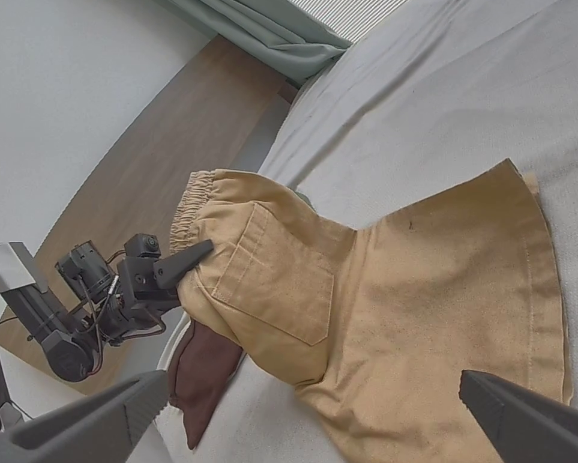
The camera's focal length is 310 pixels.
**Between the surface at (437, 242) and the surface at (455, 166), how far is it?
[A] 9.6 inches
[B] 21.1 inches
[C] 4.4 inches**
C

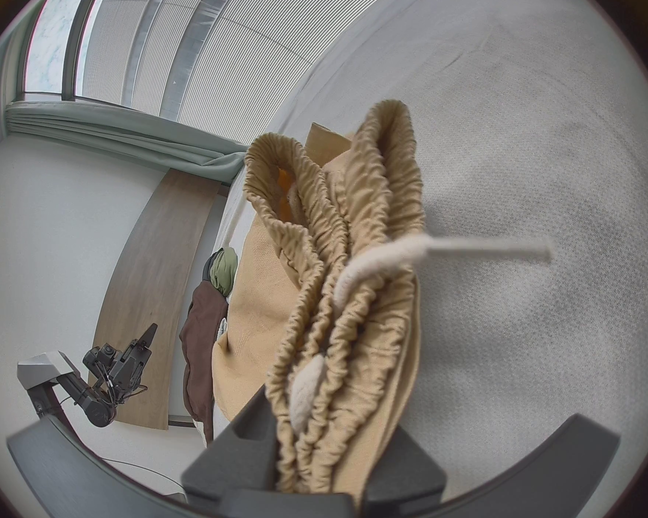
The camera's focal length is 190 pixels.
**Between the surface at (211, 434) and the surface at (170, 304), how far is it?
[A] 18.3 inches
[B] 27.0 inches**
B

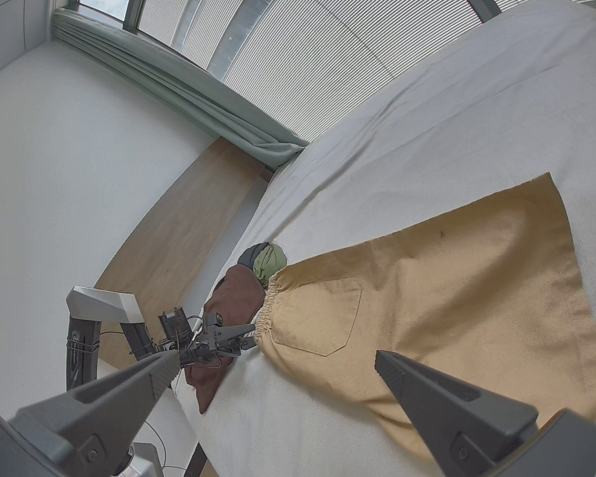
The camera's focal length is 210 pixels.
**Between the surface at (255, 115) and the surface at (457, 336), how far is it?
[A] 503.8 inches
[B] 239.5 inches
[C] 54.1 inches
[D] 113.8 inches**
C

